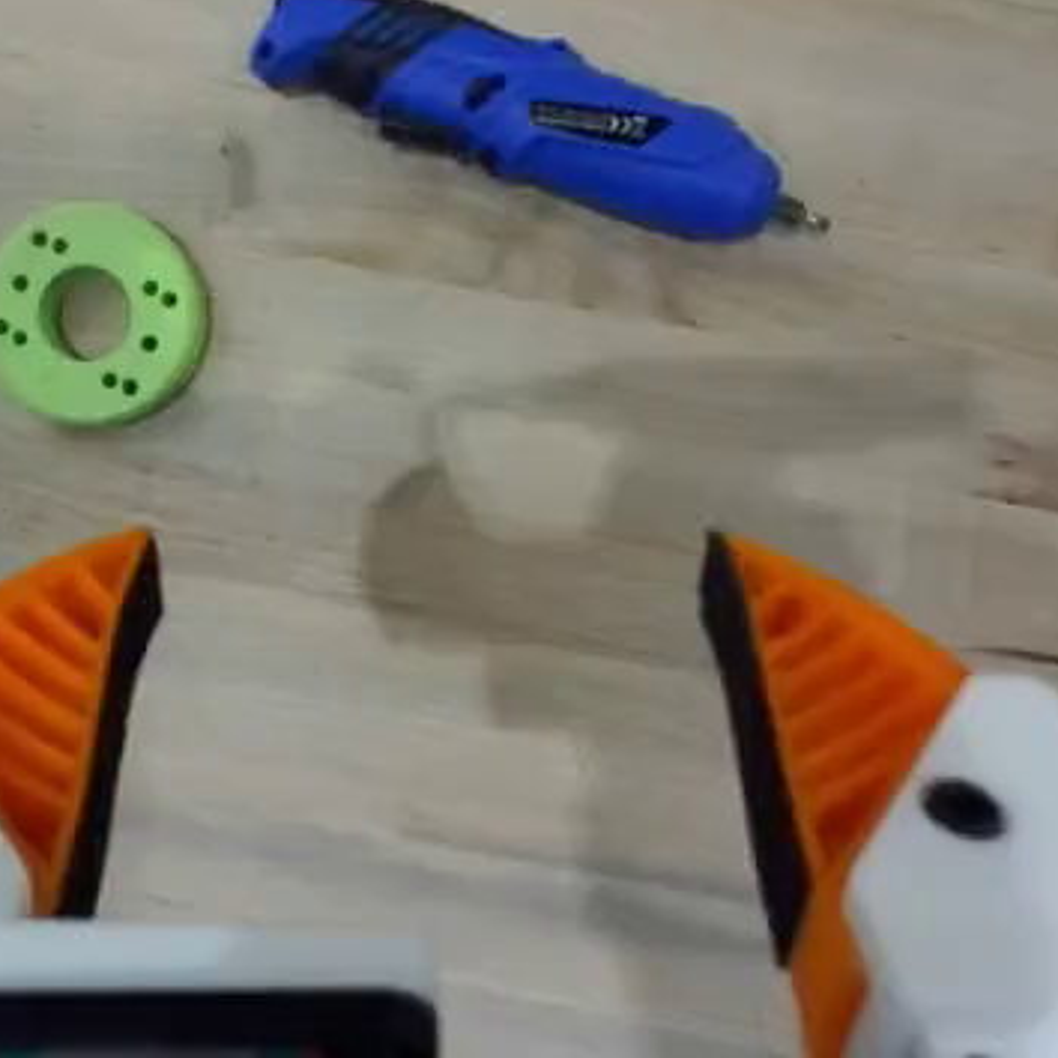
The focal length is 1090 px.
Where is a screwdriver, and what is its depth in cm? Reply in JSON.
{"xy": [518, 103], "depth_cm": 40.0}
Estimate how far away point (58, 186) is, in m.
0.452
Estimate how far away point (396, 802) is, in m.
0.457
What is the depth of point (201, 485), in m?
0.455
